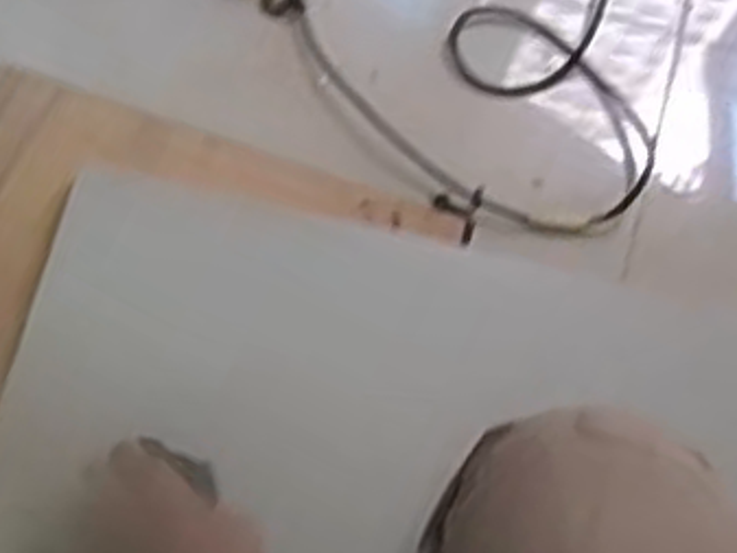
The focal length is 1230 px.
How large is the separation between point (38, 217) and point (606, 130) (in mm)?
457

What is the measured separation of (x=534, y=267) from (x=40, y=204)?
1.242ft

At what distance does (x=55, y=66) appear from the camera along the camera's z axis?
986 millimetres

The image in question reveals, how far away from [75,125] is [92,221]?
0.14m

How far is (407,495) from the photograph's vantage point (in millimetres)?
866

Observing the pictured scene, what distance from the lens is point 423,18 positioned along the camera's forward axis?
41.84 inches

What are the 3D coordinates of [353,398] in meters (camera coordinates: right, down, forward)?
(-0.014, 0.085, 0.886)

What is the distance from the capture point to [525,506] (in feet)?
2.36

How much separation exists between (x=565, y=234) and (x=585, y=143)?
3.22 inches

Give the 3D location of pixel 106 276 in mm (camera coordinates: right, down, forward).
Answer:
(-184, 1, 851)

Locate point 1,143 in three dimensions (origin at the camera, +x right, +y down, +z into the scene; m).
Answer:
(-0.289, -0.105, 0.937)

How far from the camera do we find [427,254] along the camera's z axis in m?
0.94

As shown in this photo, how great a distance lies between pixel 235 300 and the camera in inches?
34.79

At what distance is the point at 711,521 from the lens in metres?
0.73

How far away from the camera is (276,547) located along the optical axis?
2.702 ft

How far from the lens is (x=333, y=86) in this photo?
40.07 inches

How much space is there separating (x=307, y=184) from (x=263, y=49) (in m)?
0.15
